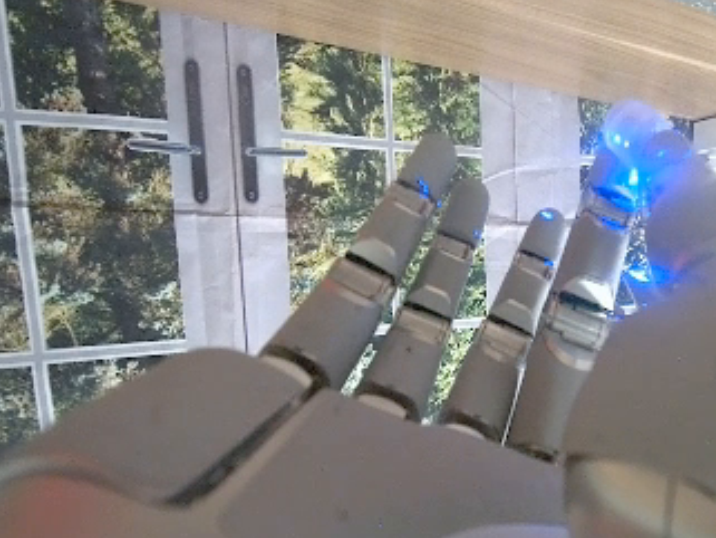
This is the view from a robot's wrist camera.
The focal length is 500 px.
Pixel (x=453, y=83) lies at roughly 606 millimetres from the camera.
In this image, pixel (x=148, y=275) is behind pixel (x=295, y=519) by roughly 498 millimetres.
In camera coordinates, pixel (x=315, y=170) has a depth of 581 millimetres.
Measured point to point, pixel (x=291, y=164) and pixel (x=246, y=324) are 163 millimetres apart.
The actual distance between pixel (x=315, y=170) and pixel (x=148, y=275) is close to 186 millimetres.
